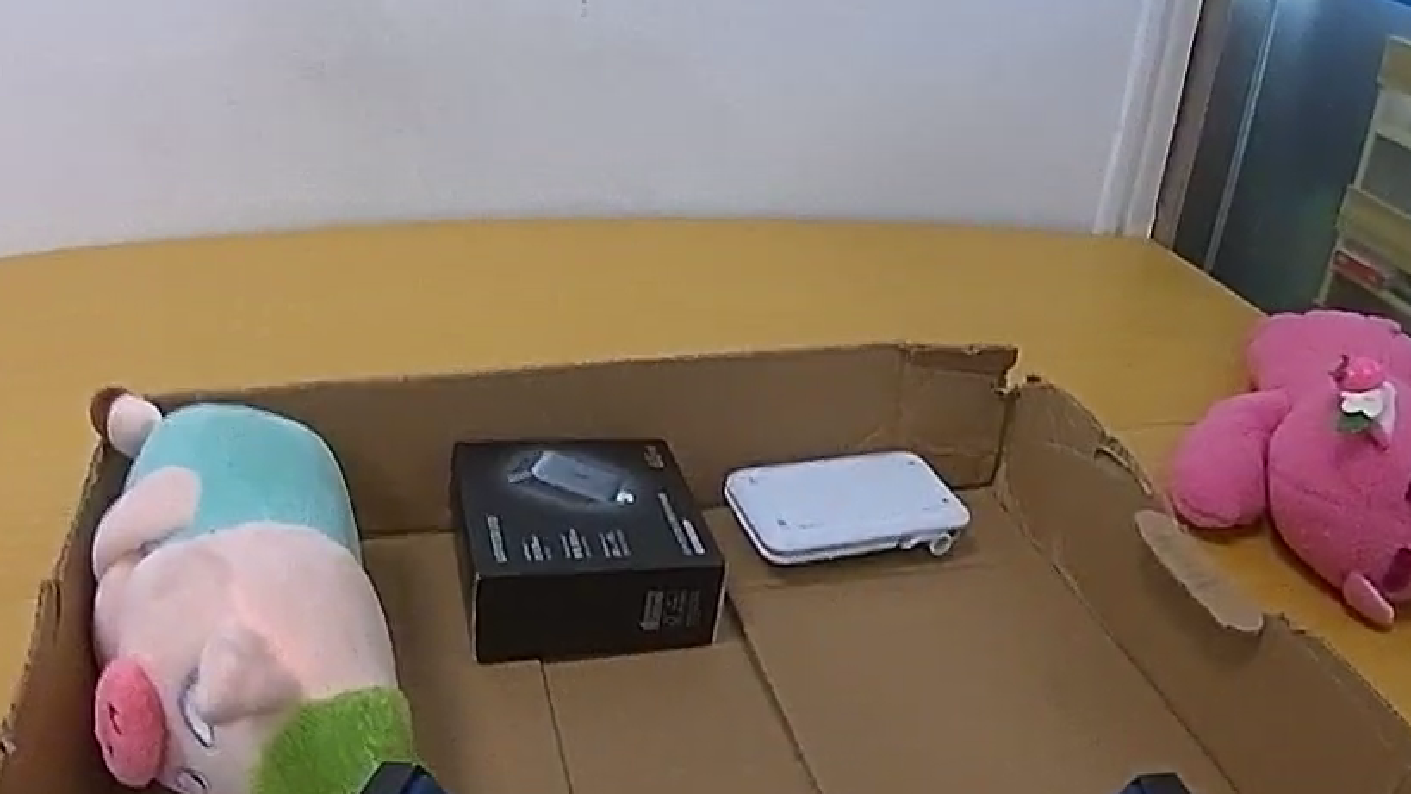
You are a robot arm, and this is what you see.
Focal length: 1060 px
Q1. For an observer opposite the camera and looking at it, does the plush pig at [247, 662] appear to the right of the pink plush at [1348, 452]?
A: yes B: no
A1. A

Q2. Is it true that the pink plush is anywhere but the left half of the image?
A: yes B: no
A2. A

Q3. Looking at a transparency of this image from its reverse side, is the plush pig to the left or right?
A: left B: right
A3. B

